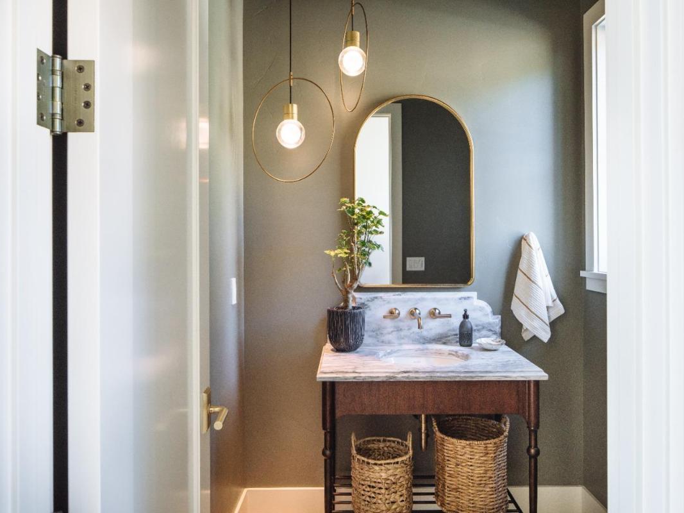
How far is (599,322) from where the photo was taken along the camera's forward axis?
84.7 inches

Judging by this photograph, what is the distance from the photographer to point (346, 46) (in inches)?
70.7

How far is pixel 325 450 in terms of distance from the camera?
1803 mm

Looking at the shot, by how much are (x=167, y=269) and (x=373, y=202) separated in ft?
5.19

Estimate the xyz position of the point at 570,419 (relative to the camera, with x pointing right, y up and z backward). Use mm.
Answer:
(1144, -812, -2300)

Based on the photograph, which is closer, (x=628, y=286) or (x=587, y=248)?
(x=628, y=286)

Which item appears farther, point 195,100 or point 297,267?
point 297,267

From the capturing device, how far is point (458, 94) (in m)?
2.31

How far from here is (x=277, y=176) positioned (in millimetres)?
2332

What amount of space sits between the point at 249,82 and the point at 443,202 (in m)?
1.13

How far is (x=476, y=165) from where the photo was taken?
2.31 m

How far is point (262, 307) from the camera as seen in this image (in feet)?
7.63

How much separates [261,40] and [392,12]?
665mm

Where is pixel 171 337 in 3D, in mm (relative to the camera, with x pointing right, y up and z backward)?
(-301, -143, -825)

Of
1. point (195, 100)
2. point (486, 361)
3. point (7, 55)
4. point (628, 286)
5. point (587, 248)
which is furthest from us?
point (587, 248)

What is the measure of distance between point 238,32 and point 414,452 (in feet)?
7.25

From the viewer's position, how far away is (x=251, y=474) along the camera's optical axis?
2.32 meters

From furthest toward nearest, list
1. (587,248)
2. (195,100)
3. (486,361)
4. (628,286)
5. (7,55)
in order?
1. (587,248)
2. (486,361)
3. (195,100)
4. (628,286)
5. (7,55)

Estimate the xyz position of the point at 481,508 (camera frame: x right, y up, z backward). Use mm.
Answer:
(551, -997, -1826)

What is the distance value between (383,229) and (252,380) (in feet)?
3.26

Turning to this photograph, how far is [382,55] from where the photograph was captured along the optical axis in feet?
7.57

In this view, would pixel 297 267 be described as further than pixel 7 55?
Yes

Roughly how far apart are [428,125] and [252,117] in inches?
34.3
